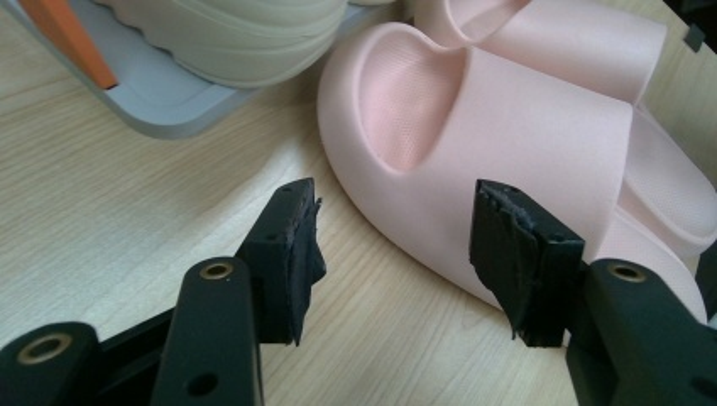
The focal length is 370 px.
which one is more distant the spot at [547, 219] or the pink slipper located at [474, 127]
The more distant is the pink slipper located at [474, 127].
Can you tell how far the spot at [650, 293] is from the camera?
It's about 6.3 cm away.
Which one is deeper in the image, the spot at [274, 296] or the spot at [48, 198]?
The spot at [48, 198] is farther.
Which of the spot at [399, 48] and the spot at [139, 215] is at the greater distance from the camera?
The spot at [399, 48] is more distant.
Find the distance between the spot at [484, 298] and the camera.
Its depth is about 18.1 cm.
If you stretched a string from the pink slipper located at [474, 127] straight to the spot at [274, 296], how long would it be?
approx 11.0 cm
